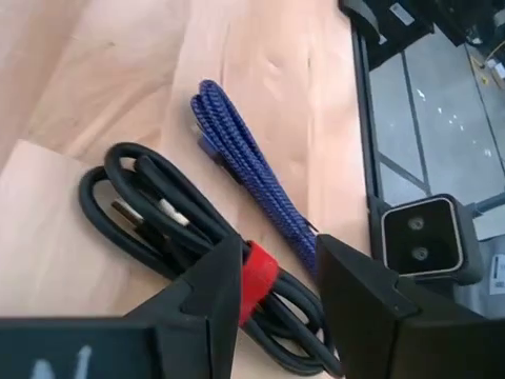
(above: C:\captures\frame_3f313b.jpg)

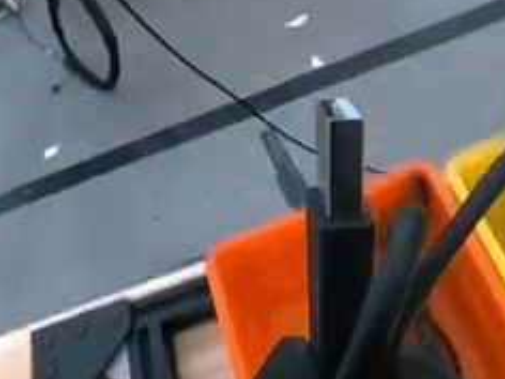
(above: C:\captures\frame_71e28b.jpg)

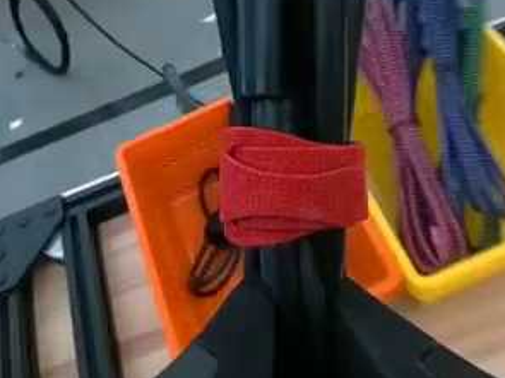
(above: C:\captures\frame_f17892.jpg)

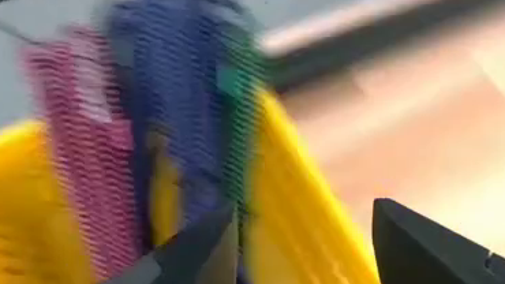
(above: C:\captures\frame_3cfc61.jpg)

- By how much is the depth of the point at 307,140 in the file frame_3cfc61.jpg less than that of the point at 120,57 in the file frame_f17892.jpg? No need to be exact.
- 62 in
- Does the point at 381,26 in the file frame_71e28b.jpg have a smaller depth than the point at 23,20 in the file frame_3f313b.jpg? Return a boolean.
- False
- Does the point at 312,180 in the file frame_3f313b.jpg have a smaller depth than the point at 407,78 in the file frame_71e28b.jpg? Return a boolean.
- True
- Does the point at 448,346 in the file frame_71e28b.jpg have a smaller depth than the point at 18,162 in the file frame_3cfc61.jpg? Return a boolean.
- False
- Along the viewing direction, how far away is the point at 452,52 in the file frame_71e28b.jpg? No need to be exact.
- Roughly 63 in
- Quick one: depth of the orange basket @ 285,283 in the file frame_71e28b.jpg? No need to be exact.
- Roughly 13 in
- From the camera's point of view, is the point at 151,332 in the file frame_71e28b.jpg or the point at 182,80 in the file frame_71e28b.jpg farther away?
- The point at 182,80 in the file frame_71e28b.jpg
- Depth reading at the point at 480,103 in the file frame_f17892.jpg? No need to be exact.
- Roughly 12 in
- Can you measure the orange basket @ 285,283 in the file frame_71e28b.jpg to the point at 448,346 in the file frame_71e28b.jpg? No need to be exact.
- Roughly 3 in
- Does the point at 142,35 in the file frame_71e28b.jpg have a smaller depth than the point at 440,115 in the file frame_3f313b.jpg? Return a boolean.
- True
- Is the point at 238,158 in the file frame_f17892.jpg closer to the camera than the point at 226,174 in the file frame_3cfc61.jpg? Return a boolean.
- True
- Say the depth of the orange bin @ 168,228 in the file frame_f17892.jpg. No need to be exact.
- Roughly 14 in
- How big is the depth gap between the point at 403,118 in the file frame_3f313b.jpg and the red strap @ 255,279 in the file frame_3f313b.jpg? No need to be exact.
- Roughly 84 in
